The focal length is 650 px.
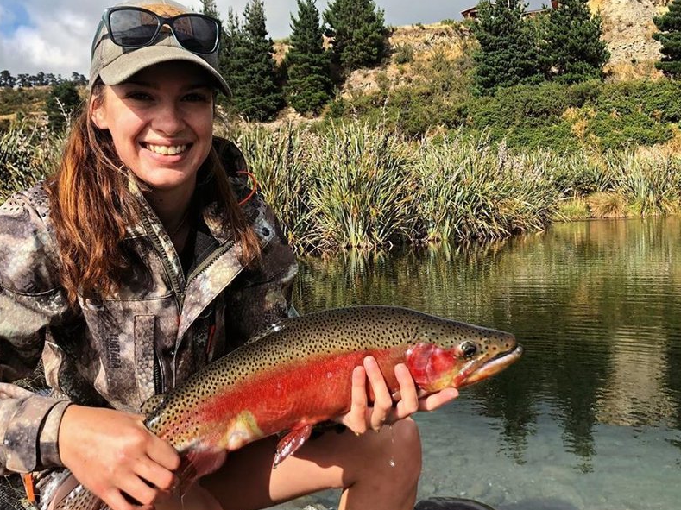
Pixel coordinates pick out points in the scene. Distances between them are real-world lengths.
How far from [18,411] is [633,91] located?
41235 millimetres

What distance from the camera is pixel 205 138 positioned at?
7.47ft

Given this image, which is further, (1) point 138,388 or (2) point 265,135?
(2) point 265,135

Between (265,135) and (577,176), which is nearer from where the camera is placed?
(265,135)

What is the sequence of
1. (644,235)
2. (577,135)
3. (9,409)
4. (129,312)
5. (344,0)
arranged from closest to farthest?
(9,409), (129,312), (644,235), (577,135), (344,0)

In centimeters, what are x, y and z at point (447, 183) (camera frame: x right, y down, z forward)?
(238, -160, 1463)

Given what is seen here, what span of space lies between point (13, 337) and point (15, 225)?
347 mm

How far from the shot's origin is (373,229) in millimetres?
13482

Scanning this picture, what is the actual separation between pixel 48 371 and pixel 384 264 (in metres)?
9.54

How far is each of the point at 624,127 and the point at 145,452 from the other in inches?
1529

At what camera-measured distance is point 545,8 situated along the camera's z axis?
50044 millimetres

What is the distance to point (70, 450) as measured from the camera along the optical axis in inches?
66.8

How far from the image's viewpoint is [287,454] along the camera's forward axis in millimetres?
2008

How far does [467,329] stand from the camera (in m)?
2.09

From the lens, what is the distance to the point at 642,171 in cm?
2389

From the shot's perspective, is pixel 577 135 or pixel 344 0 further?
pixel 344 0

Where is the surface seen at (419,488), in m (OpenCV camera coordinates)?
(0.42, 1.25, 3.53)

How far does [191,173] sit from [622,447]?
2.92m

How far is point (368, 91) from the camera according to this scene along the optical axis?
53091 millimetres

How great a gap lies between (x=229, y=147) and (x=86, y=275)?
2.81ft

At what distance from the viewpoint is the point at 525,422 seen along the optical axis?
4184 mm

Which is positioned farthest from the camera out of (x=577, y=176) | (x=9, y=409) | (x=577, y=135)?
(x=577, y=135)

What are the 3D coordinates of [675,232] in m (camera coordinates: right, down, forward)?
(8.05, -0.54, 16.02)
